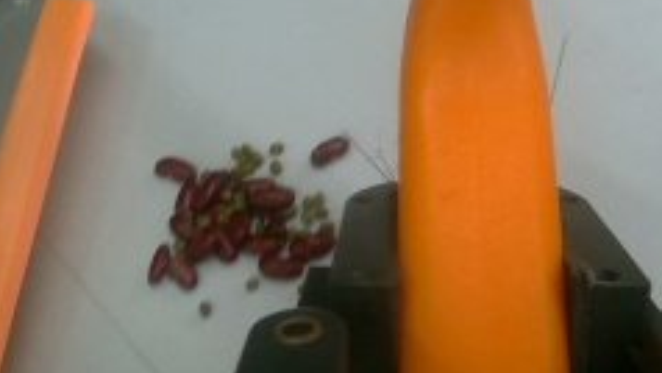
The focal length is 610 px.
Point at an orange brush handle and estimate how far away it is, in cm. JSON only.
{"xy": [485, 352], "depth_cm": 7.7}
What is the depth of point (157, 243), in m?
0.214
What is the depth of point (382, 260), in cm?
8.2
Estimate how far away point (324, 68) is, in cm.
25.0
